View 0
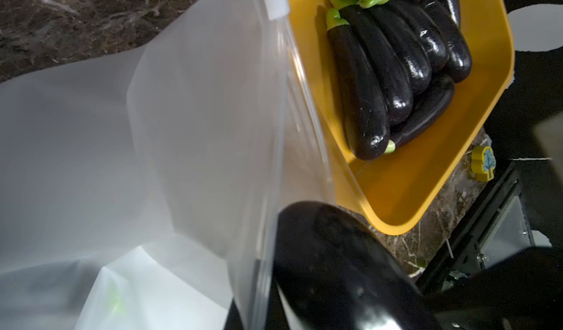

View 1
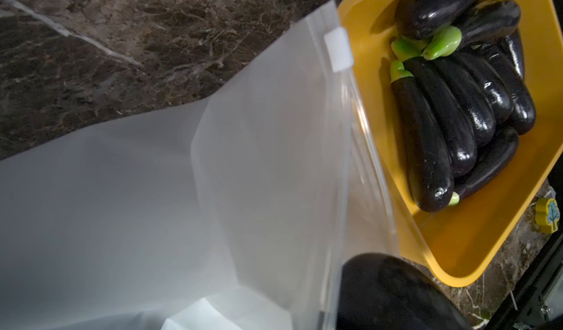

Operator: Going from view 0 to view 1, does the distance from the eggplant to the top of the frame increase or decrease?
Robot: increase
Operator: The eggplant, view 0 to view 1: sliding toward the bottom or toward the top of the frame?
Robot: toward the bottom
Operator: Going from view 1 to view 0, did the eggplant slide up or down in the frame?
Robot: up
